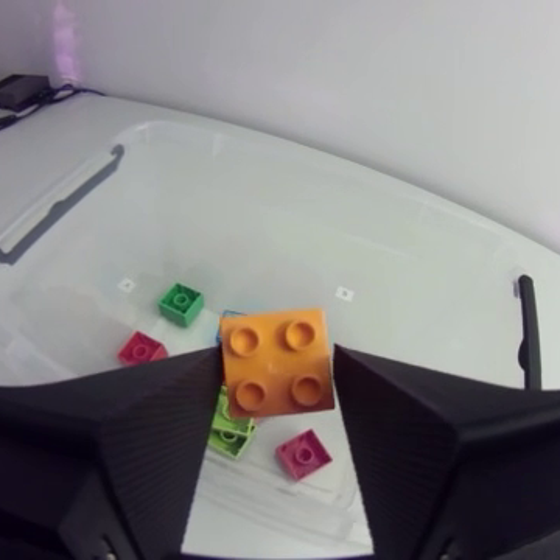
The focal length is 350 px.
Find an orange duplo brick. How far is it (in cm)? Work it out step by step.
Location: (277, 361)
Edge pixels: (272, 311), (282, 415)
Span in the image = sqrt((282 - 272)^2 + (415 - 311)^2) = 104 px
Actual span: about 3.8 cm
Depth = focal length * actual span / span in the image = 350 * 3.8 / 104 = 12.8 cm
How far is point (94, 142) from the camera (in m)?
0.548
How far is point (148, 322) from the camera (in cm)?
32.8
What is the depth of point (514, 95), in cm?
37.9
